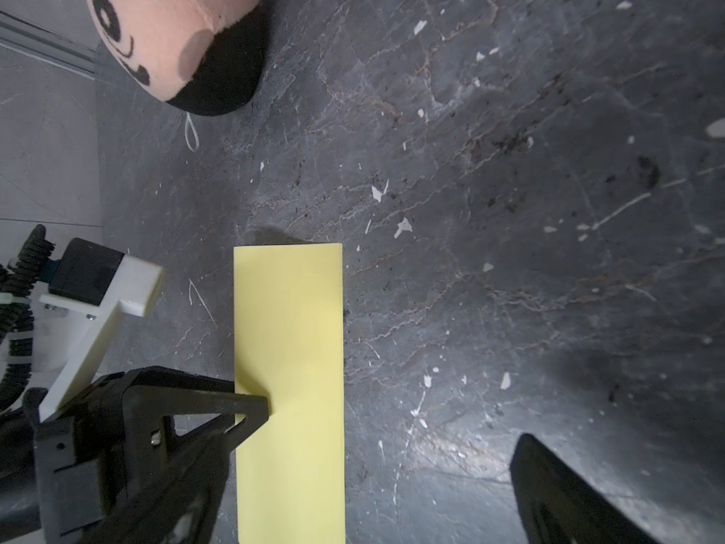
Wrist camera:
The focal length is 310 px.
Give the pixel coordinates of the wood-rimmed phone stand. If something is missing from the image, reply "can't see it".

can't see it

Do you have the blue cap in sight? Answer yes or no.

no

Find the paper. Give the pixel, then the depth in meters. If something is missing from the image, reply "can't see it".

290,376, 0.208 m

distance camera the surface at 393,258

approximately 0.160 m

